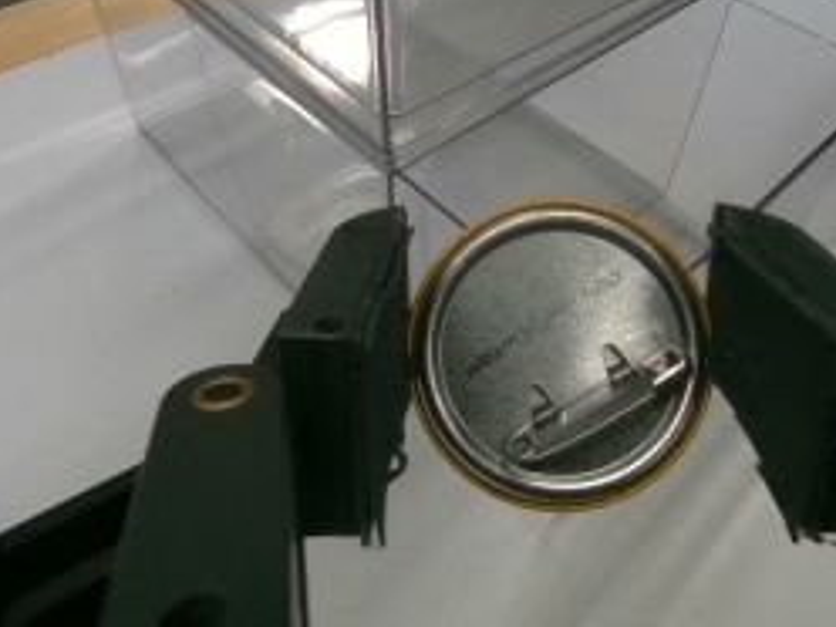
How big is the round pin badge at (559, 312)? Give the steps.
Physical size ≈ 4.1 cm
Edges: (555, 204), (567, 507)
Size in pixels = √((567 - 555)² + (507 - 204)²) = 303 px
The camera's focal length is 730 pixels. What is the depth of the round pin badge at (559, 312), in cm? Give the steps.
Distance = focal length · physical size / size in pixels = 730 · 4.1 / 303 = 9.9 cm
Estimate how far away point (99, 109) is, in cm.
34.5
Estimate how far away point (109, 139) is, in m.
0.331
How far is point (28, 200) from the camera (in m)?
0.302
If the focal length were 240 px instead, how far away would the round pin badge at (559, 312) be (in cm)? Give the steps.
Distance = focal length · physical size / size in pixels = 240 · 4.1 / 303 = 3.2 cm
